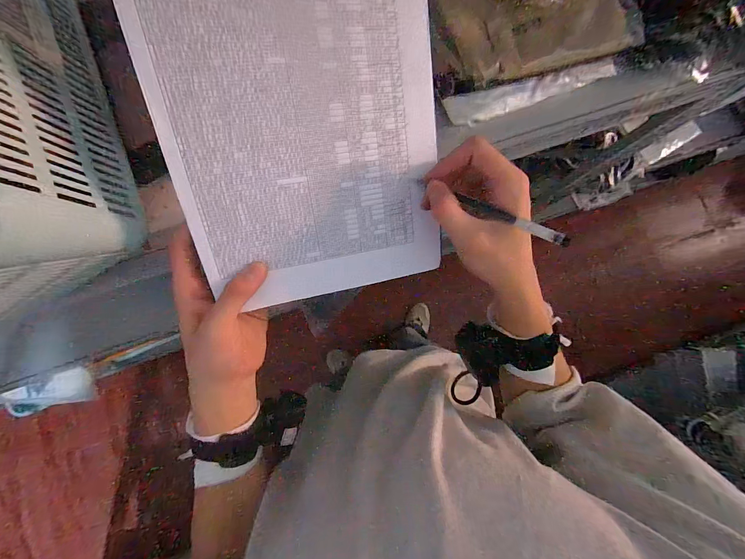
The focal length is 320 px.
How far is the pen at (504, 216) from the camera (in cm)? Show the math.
Edge pixels: (456, 199), (568, 244)
Actual size parallel to the image plane ≈ 9.5 cm
Apparent size = √((568 - 456)² + (244 - 199)²) = 121 px
Distance from the camera = focal length · actual size / apparent size = 320 · 9.5 / 121 = 25.1 cm
